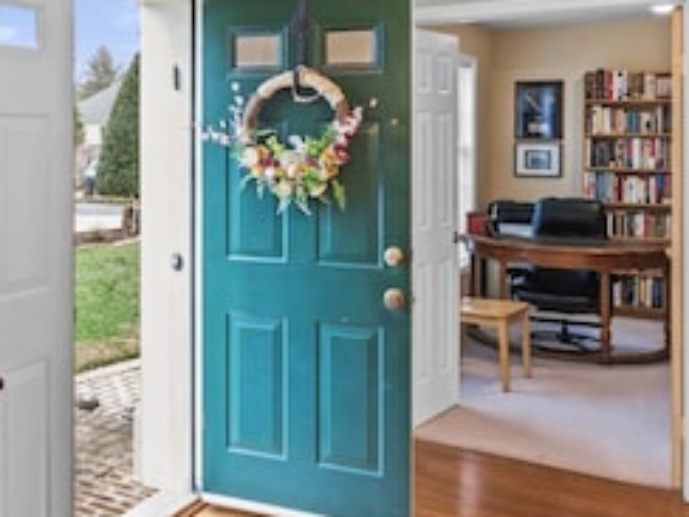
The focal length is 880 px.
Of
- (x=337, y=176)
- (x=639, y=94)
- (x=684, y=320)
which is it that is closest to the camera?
(x=337, y=176)

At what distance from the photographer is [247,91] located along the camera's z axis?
329cm

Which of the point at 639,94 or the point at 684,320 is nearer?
the point at 684,320

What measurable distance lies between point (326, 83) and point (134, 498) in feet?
5.88

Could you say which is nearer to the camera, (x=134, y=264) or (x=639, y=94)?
(x=134, y=264)

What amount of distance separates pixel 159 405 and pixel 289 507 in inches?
25.0

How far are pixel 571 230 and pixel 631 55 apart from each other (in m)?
1.90

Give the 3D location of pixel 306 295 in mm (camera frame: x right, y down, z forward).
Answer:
(-160, 129, 3345)

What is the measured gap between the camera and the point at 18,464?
252 cm

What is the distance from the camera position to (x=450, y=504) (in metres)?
3.73

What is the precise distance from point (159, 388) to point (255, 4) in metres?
1.58

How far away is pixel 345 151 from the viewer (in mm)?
3168

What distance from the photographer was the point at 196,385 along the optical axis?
11.7ft

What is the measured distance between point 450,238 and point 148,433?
2092mm

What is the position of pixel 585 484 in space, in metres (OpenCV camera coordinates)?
(0.94, 0.90, 4.05)

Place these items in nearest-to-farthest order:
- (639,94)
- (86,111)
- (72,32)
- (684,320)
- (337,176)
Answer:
(72,32) < (337,176) < (684,320) < (86,111) < (639,94)

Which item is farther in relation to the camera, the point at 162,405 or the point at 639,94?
the point at 639,94

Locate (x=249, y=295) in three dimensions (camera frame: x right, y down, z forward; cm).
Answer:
(-38, 14, 342)

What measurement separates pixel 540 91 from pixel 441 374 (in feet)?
12.5

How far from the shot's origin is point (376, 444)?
3.31 metres

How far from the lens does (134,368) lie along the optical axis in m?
5.39

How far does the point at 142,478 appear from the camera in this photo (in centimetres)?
368

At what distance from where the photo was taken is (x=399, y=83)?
314 cm
